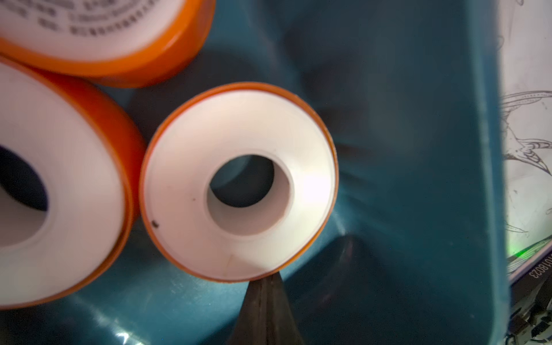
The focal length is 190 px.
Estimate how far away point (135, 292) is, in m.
0.096
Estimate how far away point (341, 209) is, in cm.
10.8
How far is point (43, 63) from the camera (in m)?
0.050
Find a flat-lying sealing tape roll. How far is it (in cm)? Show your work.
Pixel: (227, 243)
Edges: (197, 96), (279, 269)
Span in pixels = √((279 − 197)² + (269 − 96)²) = 191 px
Actual span ≈ 6.7 cm
Depth = focal length × actual span / span in pixels = 190 × 6.7 / 191 = 6.7 cm
